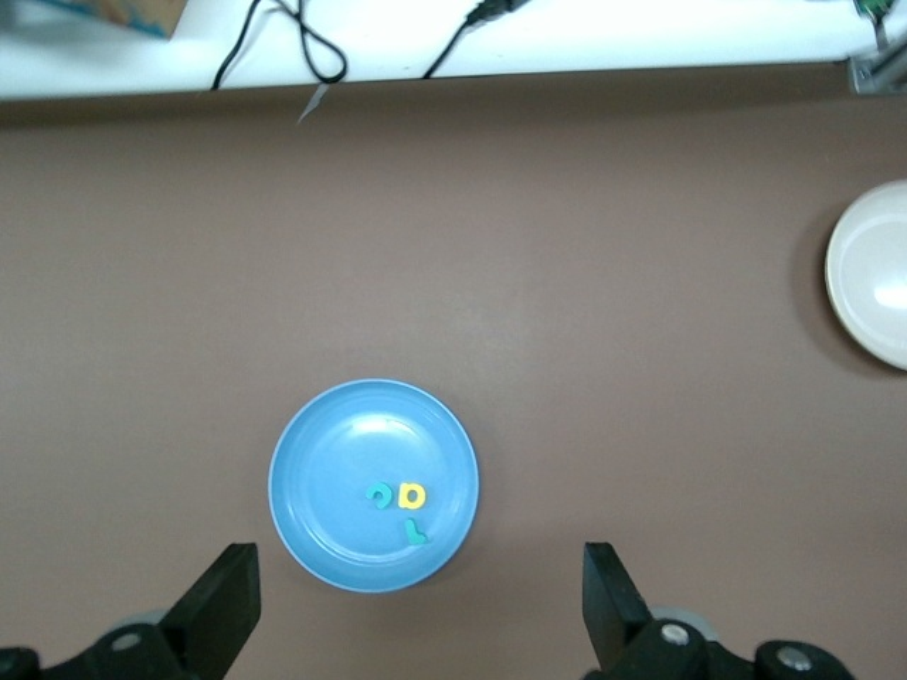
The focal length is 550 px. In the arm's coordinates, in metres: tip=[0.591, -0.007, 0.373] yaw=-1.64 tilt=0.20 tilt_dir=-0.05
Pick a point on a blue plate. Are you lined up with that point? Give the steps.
Blue plate: at (373, 482)
Where the gripper would land: (450, 451)
Error right in the image: about -0.075 m
Error up in the image: about -0.028 m
Image right, in the arm's axes = (cos(yaw), sin(yaw)) = (cos(-1.64), sin(-1.64)) = (-0.069, -0.998)
Image up, in the arm's axes = (-sin(yaw), cos(yaw)) = (0.998, -0.069)
Move = error right * image right + error up * image up = -0.075 * (-0.069, -0.998) + (-0.028) * (0.998, -0.069) = (-0.023, 0.077) m
New position = tip + move = (0.591, -0.007) + (-0.023, 0.077) = (0.568, 0.070) m
Distance to move = sqrt((-0.023)^2 + 0.077^2) = 0.080 m
Lined up (within 0.02 m)? 0.080 >= 0.02, so no
